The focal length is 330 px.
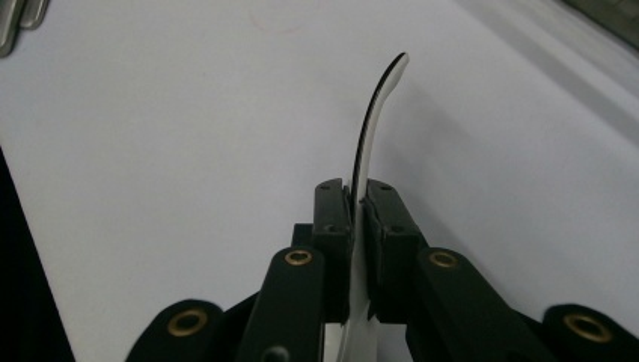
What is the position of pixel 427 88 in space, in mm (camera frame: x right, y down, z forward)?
(48, -41, 145)

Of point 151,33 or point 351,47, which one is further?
point 151,33

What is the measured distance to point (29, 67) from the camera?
0.193 m

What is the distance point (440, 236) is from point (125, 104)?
0.167 m

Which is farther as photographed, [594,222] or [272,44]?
[272,44]

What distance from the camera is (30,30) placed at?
0.204m

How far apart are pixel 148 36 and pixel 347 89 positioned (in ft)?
0.399

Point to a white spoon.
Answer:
(369, 136)

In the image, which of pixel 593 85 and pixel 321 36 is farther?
pixel 321 36

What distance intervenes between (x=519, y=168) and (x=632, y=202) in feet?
0.124

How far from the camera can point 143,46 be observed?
0.184 metres

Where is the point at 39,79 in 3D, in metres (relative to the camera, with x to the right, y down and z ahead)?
(-0.162, -0.059, 0.189)

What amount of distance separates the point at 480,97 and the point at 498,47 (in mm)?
27

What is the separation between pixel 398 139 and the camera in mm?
140

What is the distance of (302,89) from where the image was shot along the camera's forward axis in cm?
15.6

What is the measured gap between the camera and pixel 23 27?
20.4cm

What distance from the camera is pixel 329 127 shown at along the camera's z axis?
0.147 metres

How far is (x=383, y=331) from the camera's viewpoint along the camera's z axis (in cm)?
9.3
